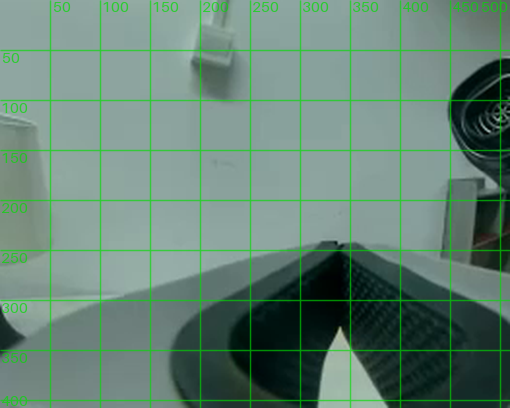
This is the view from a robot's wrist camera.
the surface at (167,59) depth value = 61.6 cm.
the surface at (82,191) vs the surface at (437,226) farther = The surface at (437,226).
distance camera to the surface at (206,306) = 8.4 cm.
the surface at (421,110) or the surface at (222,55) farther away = The surface at (421,110).
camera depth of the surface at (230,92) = 68.3 cm.
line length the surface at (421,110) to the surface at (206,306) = 112.1 cm.
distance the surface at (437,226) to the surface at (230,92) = 98.8 cm.
